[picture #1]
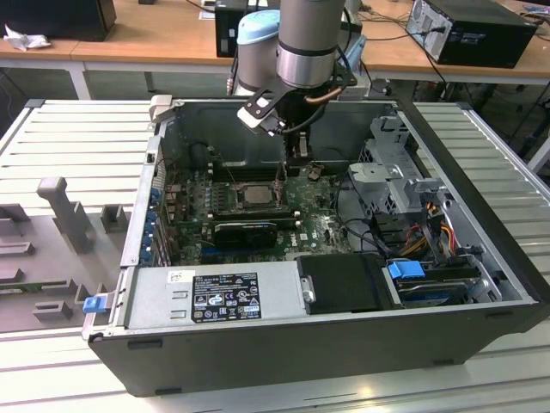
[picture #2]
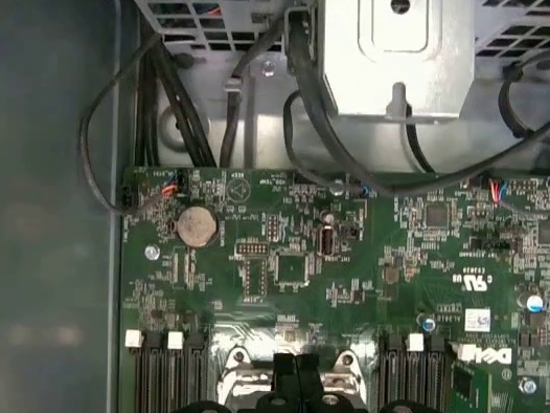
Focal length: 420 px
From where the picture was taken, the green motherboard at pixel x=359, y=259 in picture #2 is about 21.3 cm away.
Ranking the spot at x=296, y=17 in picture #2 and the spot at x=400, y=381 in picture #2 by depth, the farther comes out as the spot at x=400, y=381 in picture #2.
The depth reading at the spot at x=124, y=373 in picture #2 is 21.1 cm.
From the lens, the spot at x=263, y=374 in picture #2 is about 20.6 cm away.
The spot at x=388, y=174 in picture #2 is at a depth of 21.3 cm.
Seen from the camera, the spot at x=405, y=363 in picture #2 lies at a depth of 20.9 cm.
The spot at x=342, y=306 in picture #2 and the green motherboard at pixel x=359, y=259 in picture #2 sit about 2.6 cm from each other.
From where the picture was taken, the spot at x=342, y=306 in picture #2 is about 21.2 cm away.
